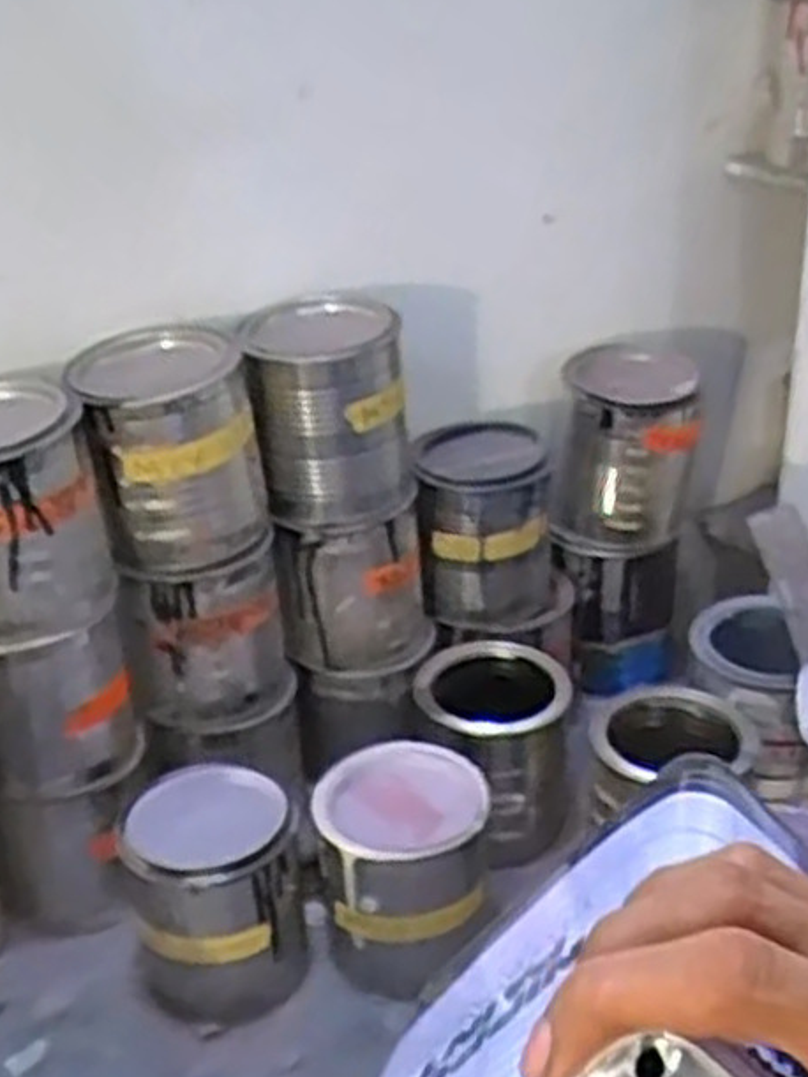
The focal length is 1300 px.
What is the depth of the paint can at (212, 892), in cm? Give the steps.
Edge pixels: (212, 762), (212, 1021)
True span ≈ 15.2 cm
Apparent span = 1021 - 762 = 259 px
Depth = focal length * true span / apparent span = 1300 * 15.2 / 259 = 76.3 cm
